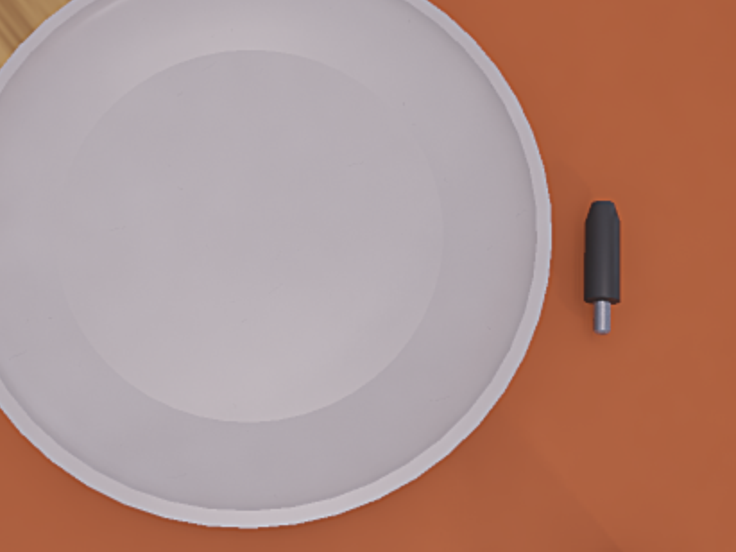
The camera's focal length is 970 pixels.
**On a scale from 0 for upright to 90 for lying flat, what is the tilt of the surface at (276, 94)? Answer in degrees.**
90 deg.

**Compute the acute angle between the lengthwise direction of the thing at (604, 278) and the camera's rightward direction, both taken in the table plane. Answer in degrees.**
85 deg.

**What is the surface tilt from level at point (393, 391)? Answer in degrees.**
20 deg.

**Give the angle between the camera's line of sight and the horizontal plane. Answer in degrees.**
75 deg.

